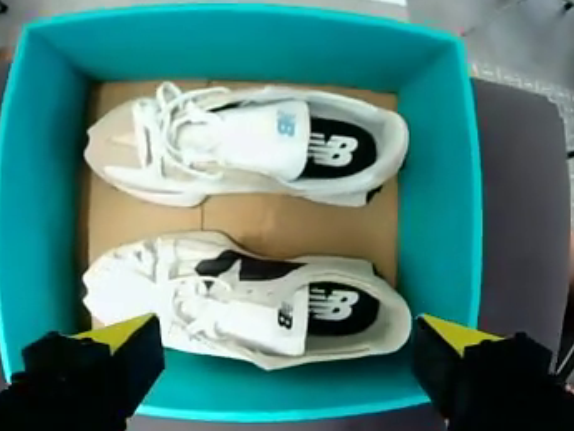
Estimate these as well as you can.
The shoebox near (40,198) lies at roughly 25.6 cm from the camera.
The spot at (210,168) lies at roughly 26.6 cm from the camera.
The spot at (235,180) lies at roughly 27.0 cm from the camera.
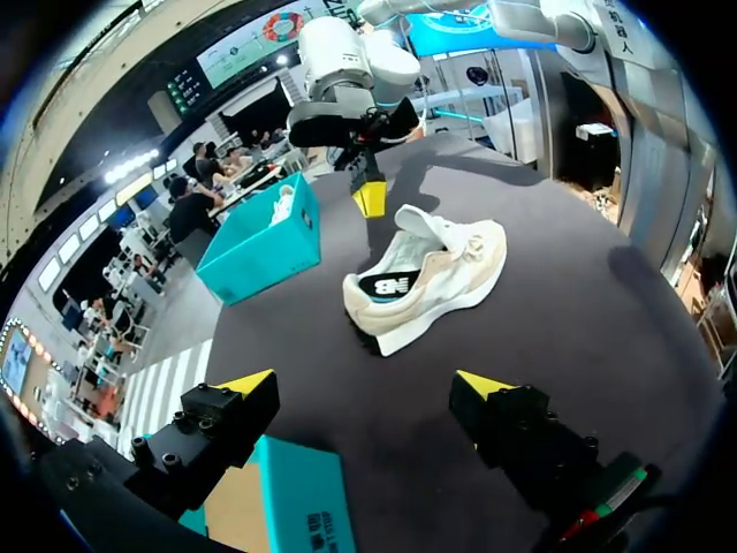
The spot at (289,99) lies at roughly 459.9 cm from the camera.
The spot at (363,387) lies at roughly 32.1 cm from the camera.
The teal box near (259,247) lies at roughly 49.8 cm from the camera.
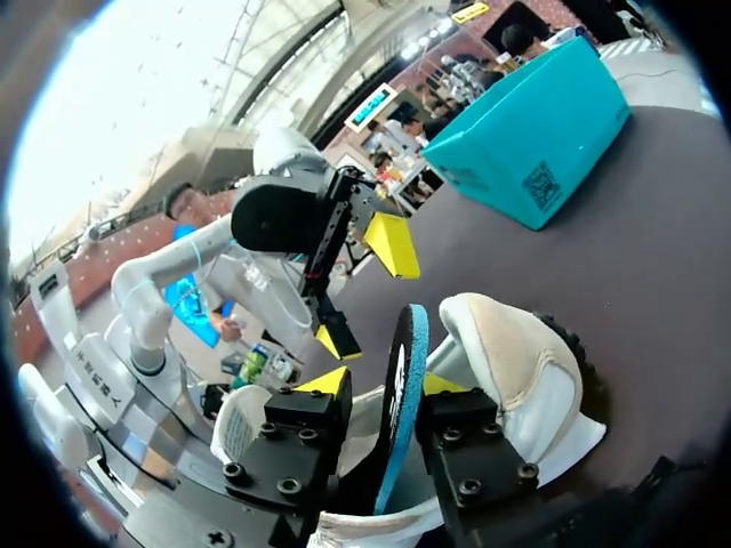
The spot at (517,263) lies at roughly 24.0 cm from the camera.
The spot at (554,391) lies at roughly 6.2 cm from the camera.
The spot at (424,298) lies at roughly 37.2 cm from the camera.
